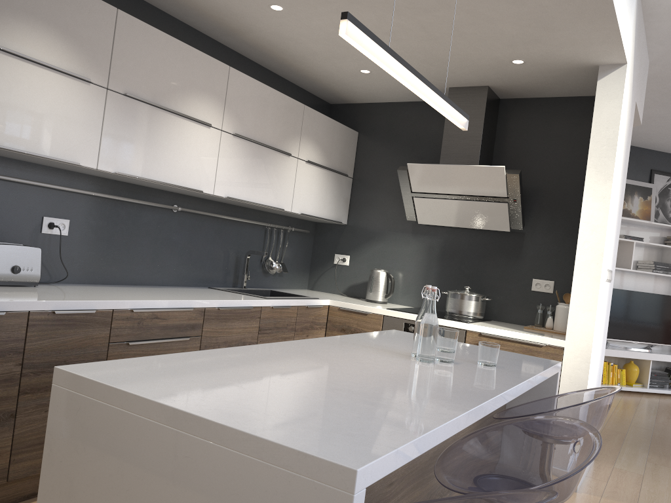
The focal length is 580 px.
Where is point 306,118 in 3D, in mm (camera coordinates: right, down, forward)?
(-210, -984, 4289)

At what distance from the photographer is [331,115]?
511 centimetres

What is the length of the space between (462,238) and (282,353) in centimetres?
284

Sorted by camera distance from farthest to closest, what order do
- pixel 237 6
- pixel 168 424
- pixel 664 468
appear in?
pixel 664 468 > pixel 237 6 > pixel 168 424

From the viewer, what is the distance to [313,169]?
175 inches

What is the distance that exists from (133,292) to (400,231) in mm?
2289

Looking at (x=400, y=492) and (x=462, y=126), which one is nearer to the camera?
(x=400, y=492)

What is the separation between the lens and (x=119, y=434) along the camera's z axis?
121 cm

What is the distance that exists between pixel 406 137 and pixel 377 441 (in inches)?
153

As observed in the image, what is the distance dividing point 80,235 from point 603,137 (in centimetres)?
303

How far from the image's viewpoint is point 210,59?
3396mm

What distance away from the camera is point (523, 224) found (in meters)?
4.11

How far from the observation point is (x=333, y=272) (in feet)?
16.4

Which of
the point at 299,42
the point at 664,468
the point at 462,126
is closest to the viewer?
the point at 462,126

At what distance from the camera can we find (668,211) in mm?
7360

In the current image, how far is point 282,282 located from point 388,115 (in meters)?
1.64

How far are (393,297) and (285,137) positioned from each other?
1.55 meters

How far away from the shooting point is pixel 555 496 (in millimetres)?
1098

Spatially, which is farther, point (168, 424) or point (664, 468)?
point (664, 468)

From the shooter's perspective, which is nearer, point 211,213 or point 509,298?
point 211,213

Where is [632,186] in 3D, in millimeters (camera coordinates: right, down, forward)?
(3691, -810, 7219)

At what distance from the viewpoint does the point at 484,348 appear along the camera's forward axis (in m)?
2.12

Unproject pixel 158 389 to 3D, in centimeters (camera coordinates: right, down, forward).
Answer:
(-38, 30, 125)
